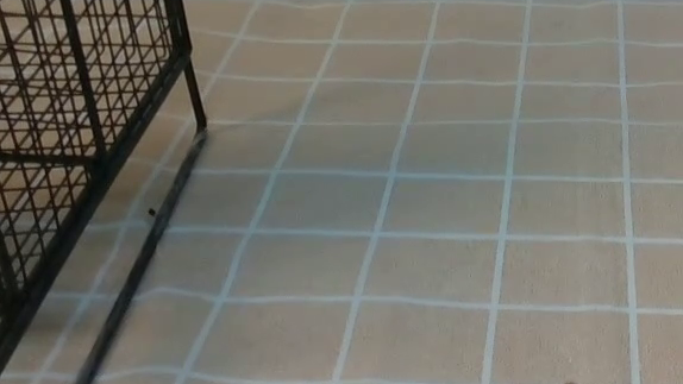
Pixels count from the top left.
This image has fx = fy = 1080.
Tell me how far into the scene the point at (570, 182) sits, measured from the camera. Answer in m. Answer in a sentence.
The distance between the lens and the point at (570, 182) is 0.437 m.
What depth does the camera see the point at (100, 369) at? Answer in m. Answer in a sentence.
The distance between the lens and the point at (100, 369) is 0.379 m.
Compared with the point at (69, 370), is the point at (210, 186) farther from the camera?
yes
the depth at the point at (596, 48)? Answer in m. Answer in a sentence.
The image puts the point at (596, 48) at a depth of 0.531 m.
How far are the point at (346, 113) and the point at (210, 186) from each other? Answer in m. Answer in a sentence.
From the point at (346, 113) to the point at (210, 186) it is 0.076 m.
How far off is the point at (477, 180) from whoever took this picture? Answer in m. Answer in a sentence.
The point at (477, 180) appears at a camera distance of 0.447 m.
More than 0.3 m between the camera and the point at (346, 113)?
yes
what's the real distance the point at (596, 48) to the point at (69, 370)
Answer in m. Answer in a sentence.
The real-world distance between the point at (596, 48) and the point at (69, 370) is approximately 0.295 m.
